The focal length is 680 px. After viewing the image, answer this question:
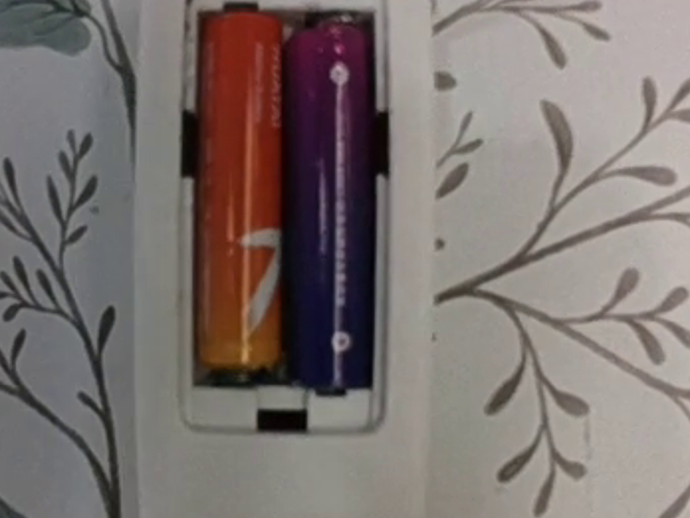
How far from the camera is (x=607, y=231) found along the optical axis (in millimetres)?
98

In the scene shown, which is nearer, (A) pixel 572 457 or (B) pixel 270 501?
(B) pixel 270 501

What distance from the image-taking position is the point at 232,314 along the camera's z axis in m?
0.078

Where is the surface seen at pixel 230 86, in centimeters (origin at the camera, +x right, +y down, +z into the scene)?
(-1.3, -2.0, 7.7)

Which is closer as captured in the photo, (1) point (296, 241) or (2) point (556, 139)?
(1) point (296, 241)

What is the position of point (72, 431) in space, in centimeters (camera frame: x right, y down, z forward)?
(-4.3, 2.8, 9.9)

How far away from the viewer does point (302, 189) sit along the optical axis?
0.078 metres

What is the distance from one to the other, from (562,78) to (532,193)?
19 mm

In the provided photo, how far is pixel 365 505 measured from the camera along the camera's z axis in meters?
0.077

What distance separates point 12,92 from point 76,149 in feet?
0.053

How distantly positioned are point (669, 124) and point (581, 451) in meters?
0.053

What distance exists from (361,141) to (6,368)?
6.8 cm

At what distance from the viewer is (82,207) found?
0.100 metres

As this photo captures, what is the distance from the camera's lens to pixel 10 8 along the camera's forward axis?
101 mm

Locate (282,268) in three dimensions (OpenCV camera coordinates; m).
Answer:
(-0.007, 0.001, 0.080)

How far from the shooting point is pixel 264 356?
7.8 centimetres

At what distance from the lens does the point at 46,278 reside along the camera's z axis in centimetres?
10.0

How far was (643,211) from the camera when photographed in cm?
9.8

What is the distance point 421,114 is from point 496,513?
0.061 metres

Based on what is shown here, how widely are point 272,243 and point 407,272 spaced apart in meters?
0.016

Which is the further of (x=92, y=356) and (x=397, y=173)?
(x=92, y=356)
